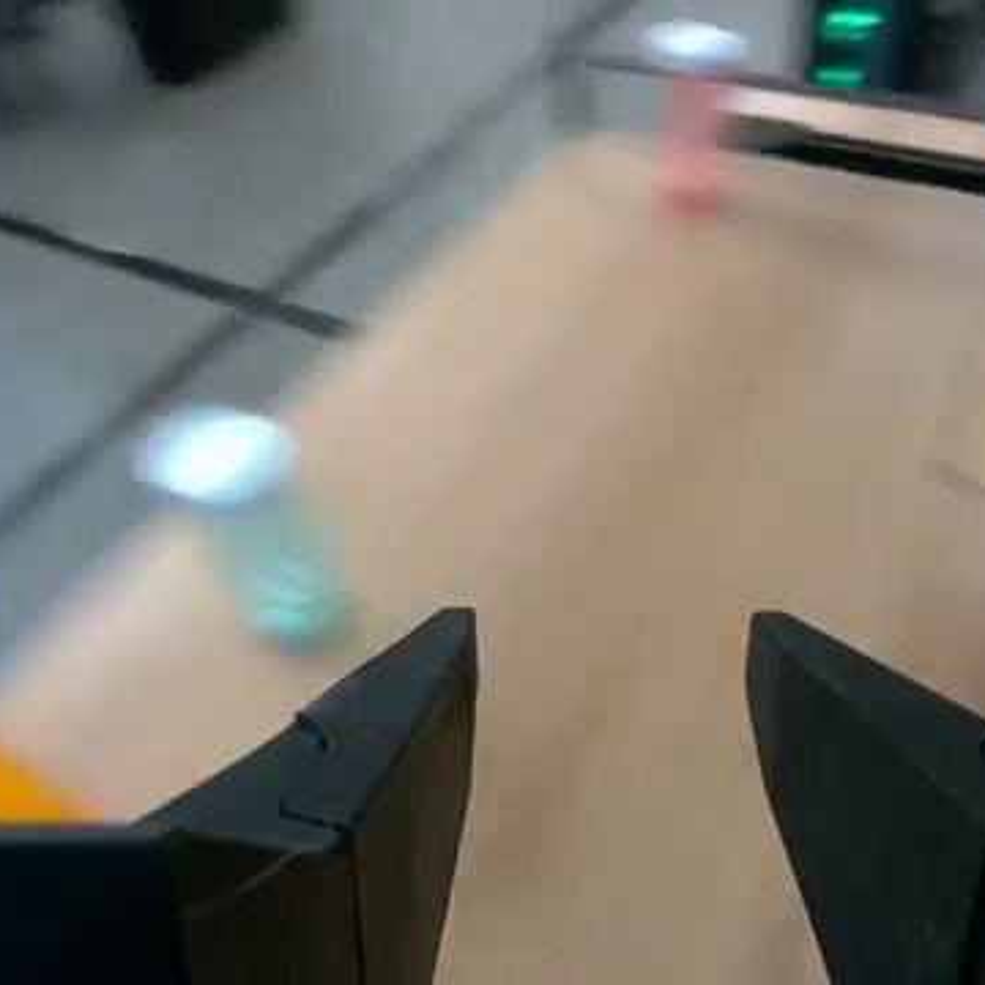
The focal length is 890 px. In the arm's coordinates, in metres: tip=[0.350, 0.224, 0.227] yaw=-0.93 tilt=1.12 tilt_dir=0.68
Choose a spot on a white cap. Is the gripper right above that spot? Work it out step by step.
White cap: pixel (217, 461)
Spot straight below the gripper: (646, 925)
Gap right in the image ≈ -0.086 m
Gap up in the image ≈ 0.078 m
Image right, in the arm's axes = (cos(yaw), sin(yaw)) = (cos(-0.93), sin(-0.93)) = (0.598, -0.802)
Image up, in the arm's axes = (-sin(yaw), cos(yaw)) = (0.802, 0.598)
Move = gap right × image right + gap up × image up = -0.086 × (0.598, -0.802) + 0.078 × (0.802, 0.598) = (0.011, 0.116) m
Target = tip + move = (0.350, 0.224) + (0.011, 0.116) = (0.361, 0.340) m
Length of the move = √(0.011² + 0.116²) = 0.117 m
Lined up (within 0.02 m)? 0.117 ≥ 0.02, so no
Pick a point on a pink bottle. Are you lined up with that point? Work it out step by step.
Pink bottle: pixel (696, 50)
Spot straight below the gripper: (646, 925)
Gap right in the image ≈ 0.040 m
Gap up in the image ≈ 0.268 m
Image right, in the arm's axes = (cos(yaw), sin(yaw)) = (cos(-0.93), sin(-0.93)) = (0.598, -0.802)
Image up, in the arm's axes = (-sin(yaw), cos(yaw)) = (0.802, 0.598)
Move = gap right × image right + gap up × image up = 0.040 × (0.598, -0.802) + 0.268 × (0.802, 0.598) = (0.239, 0.128) m
Target = tip + move = (0.350, 0.224) + (0.239, 0.128) = (0.589, 0.352) m
Length of the move = √(0.239² + 0.128²) = 0.271 m
Lined up (within 0.02 m)? 0.271 ≥ 0.02, so no
